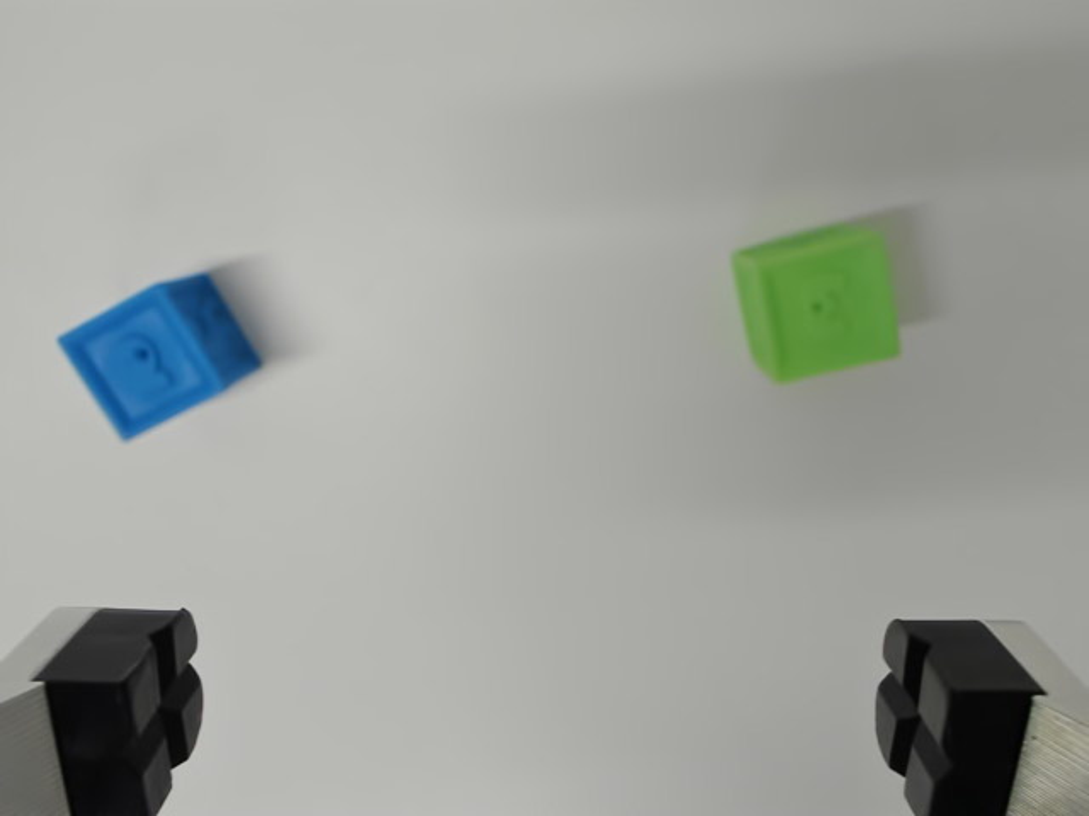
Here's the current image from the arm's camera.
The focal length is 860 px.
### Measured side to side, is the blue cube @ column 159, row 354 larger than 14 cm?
No

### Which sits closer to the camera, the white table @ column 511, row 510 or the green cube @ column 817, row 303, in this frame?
The green cube.

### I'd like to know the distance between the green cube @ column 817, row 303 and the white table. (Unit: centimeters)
Looks like 18.5 cm.

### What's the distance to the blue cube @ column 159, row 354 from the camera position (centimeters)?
I'd say 38.3 cm.

